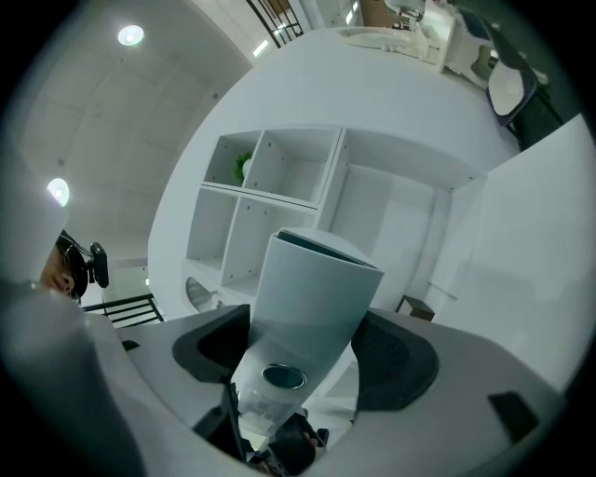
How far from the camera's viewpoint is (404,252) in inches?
19.61

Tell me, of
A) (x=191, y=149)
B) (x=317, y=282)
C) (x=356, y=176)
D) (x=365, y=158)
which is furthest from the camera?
(x=191, y=149)

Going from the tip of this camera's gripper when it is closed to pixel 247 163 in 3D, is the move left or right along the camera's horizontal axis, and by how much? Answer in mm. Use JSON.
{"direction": "left", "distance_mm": 230}

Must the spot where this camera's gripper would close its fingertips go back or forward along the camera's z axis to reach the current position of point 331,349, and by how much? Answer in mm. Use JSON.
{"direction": "back", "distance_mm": 40}

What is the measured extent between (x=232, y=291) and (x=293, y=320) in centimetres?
57.5

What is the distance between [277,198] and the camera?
447 mm

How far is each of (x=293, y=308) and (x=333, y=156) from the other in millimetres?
436

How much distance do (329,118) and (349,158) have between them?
0.310 m

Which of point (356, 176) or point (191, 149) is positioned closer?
point (356, 176)

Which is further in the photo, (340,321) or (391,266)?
(391,266)

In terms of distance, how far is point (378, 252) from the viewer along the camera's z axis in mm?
542

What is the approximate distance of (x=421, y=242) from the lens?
469mm

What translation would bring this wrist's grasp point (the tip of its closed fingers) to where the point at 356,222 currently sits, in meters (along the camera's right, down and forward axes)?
(0.251, -0.123, 0.473)

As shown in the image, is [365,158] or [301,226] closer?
[365,158]

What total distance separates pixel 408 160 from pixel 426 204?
0.683ft

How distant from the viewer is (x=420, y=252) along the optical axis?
47.0 centimetres

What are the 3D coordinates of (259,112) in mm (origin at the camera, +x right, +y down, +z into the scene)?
(-291, -917, 797)

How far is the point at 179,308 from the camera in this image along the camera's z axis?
112.4cm

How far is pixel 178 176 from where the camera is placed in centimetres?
119.3

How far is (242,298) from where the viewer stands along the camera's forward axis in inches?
20.15

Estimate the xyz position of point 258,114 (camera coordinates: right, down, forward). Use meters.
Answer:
(-0.297, -0.900, 0.799)

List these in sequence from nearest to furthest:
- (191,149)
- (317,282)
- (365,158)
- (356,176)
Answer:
(317,282) → (365,158) → (356,176) → (191,149)

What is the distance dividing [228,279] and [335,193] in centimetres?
57.6

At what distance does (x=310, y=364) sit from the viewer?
2.66 inches

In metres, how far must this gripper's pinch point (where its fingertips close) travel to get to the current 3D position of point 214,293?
0.569

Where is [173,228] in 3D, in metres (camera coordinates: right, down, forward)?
(-1.278, -0.099, 1.147)

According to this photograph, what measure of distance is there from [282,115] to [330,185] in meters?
0.732
